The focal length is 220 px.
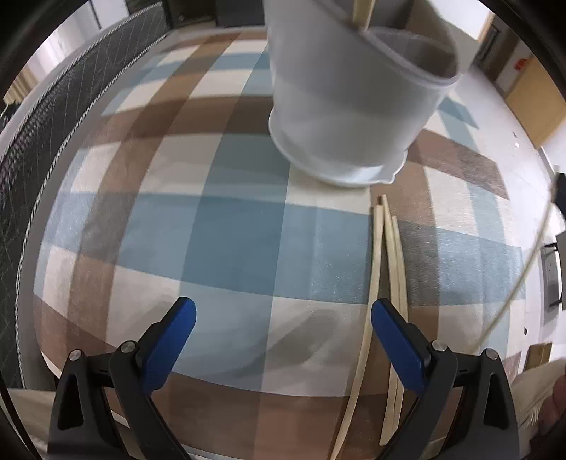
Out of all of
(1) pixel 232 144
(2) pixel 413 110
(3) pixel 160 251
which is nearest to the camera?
(2) pixel 413 110

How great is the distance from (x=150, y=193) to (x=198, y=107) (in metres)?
0.106

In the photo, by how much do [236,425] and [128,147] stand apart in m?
0.263

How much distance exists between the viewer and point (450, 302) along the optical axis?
0.425 ft

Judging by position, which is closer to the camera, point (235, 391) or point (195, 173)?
point (235, 391)

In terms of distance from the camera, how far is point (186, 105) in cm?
18.6

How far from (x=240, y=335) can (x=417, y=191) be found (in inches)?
6.93

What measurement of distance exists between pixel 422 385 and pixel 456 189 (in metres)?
0.194

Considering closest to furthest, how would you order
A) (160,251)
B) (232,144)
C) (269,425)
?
1. (269,425)
2. (160,251)
3. (232,144)

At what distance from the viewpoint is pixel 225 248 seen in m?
0.140

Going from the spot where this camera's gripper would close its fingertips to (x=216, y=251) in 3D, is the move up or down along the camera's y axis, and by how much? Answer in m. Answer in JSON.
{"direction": "up", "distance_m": 0.028}

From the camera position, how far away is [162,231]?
0.143 metres

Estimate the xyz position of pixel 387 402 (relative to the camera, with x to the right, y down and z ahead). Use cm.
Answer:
(7.3, 11.2, 10.7)

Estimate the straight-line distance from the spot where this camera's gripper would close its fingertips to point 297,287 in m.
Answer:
0.012

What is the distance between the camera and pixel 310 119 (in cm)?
10.4

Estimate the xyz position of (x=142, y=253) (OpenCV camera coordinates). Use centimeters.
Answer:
(-10.4, 0.9, 13.7)

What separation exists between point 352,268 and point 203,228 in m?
0.104

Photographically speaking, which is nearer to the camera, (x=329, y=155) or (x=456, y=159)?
(x=329, y=155)

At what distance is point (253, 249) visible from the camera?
0.459 ft

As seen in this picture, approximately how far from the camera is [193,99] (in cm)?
18.9

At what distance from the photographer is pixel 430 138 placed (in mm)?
180

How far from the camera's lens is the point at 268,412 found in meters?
0.108

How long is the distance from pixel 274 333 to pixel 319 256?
5.7 centimetres

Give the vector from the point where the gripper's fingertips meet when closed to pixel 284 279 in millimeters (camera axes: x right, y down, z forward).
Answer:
(2, -11, 4)

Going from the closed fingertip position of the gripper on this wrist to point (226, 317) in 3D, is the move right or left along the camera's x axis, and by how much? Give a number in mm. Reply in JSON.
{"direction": "left", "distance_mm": 35}

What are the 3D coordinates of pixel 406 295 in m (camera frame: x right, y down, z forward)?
(0.086, 0.038, 0.130)

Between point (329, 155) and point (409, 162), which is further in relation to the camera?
point (409, 162)
